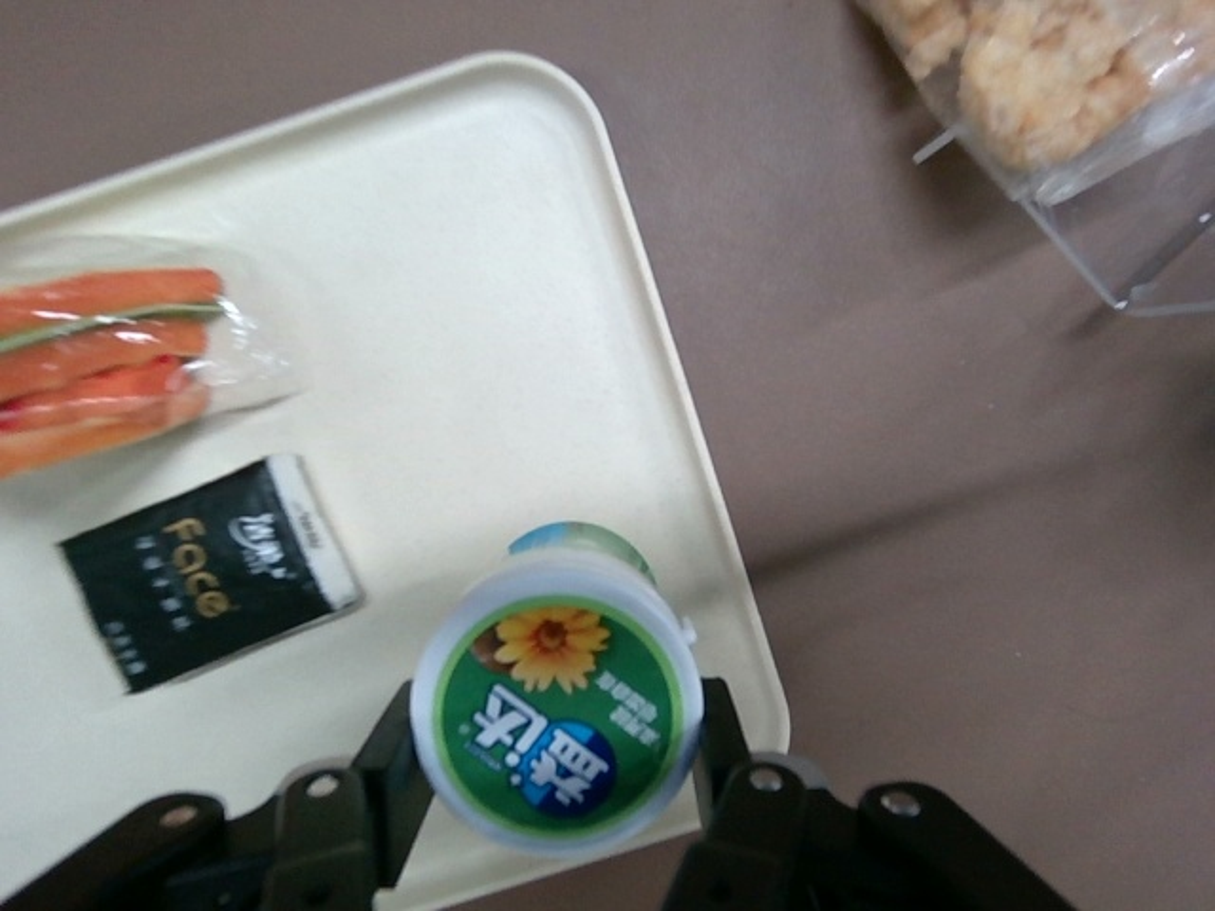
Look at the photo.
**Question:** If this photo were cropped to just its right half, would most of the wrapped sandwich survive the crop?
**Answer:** no

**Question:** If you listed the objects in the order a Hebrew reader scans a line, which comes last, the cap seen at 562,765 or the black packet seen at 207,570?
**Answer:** the black packet

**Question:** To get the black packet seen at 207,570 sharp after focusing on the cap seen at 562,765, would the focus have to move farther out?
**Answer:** yes

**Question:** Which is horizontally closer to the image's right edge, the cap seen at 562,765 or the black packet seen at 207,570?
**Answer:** the cap

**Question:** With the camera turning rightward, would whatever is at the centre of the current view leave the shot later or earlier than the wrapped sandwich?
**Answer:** later

